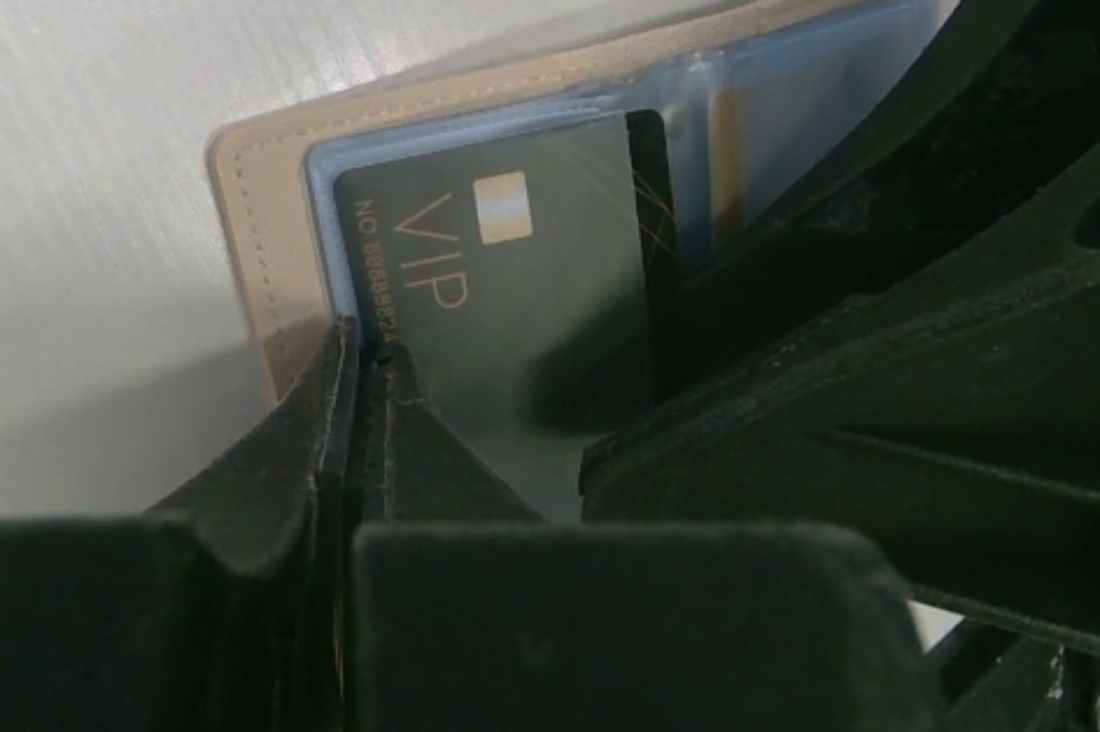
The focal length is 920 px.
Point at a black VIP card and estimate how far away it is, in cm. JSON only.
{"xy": [513, 257], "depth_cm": 15.1}
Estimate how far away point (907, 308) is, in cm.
12.0
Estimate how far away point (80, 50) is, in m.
0.125
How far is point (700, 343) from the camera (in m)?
0.162
